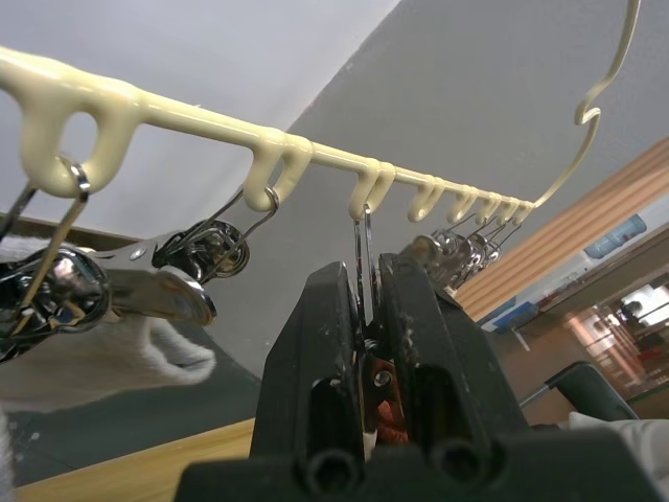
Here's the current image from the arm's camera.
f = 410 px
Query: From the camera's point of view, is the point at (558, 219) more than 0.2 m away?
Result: yes
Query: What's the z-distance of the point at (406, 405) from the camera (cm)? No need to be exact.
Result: 6
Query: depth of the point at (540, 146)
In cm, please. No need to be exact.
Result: 62
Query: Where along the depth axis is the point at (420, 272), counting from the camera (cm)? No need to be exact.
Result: 9
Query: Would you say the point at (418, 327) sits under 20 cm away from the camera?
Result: yes
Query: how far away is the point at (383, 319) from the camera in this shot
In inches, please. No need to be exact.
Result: 3
